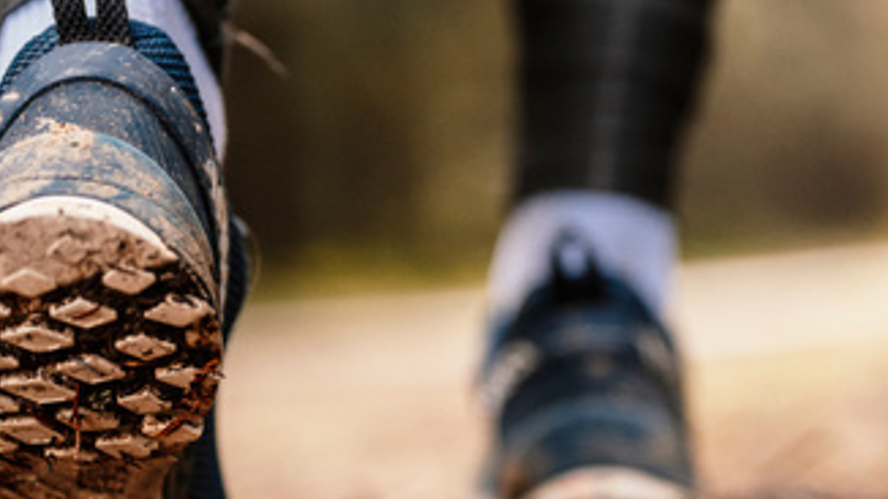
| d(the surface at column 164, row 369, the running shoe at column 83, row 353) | 0.021 m |
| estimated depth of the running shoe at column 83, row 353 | 0.462 m |
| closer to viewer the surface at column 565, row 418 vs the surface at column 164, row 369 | the surface at column 164, row 369 |
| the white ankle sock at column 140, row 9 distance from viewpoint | 0.532 m |
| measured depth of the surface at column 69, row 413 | 0.470 m |
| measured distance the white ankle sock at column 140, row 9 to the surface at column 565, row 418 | 0.255 m |
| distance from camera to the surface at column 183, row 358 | 0.469 m |
